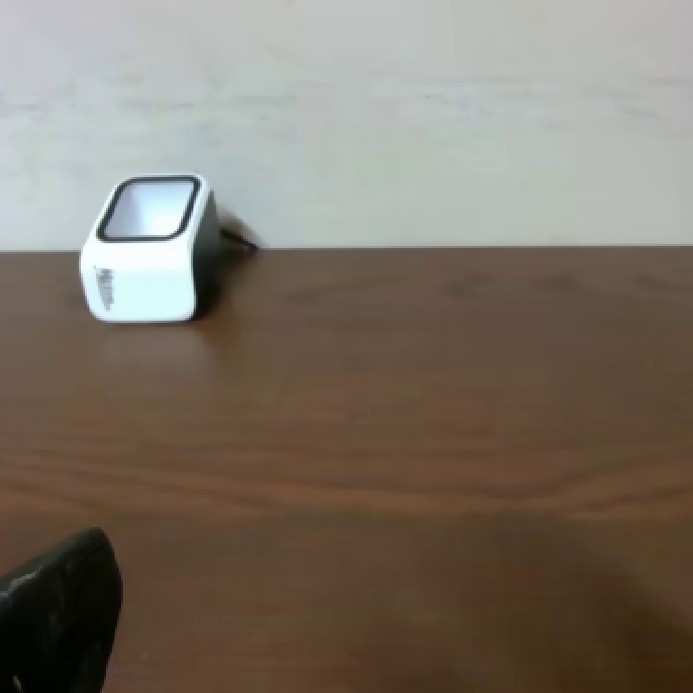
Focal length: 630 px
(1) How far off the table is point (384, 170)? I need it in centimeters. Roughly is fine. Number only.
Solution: 8
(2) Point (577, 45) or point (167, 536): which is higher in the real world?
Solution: point (577, 45)
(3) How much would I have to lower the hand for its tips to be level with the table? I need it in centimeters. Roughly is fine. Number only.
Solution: 16
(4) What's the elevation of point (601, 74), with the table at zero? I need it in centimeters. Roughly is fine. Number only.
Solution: 16
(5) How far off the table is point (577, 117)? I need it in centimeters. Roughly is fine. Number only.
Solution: 12
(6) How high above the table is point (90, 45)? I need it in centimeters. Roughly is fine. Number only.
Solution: 19
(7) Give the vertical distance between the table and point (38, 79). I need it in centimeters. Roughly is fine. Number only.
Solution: 16
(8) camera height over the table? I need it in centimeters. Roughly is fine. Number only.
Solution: 24
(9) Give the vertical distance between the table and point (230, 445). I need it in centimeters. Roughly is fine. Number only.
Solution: 0
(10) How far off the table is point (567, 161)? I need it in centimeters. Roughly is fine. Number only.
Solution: 9
